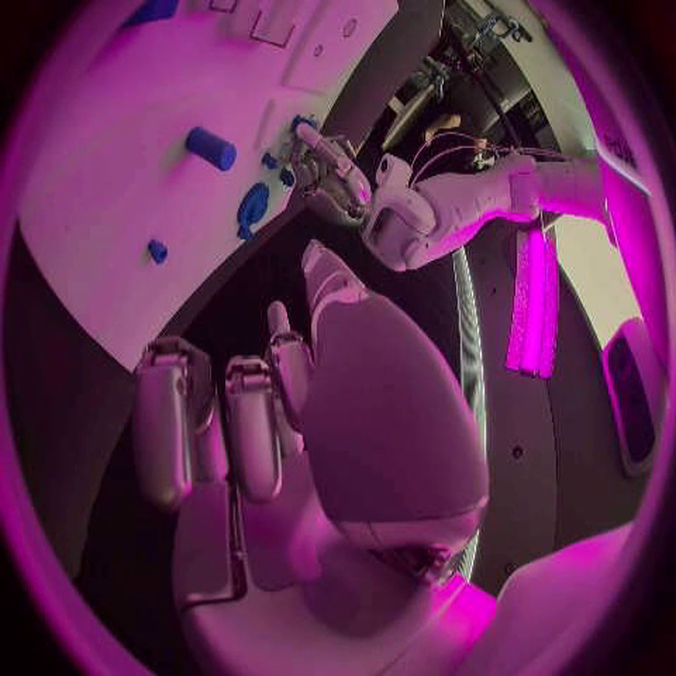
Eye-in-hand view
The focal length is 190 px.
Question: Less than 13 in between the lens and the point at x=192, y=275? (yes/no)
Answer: Yes.

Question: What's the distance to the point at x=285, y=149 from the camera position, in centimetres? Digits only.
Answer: 21.1

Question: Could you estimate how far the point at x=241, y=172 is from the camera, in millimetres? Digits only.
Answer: 175

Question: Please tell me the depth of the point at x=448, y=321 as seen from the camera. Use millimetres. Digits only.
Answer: 1670

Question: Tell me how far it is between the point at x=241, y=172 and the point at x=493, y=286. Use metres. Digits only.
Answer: 2.350

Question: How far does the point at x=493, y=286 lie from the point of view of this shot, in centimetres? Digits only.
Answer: 158.9

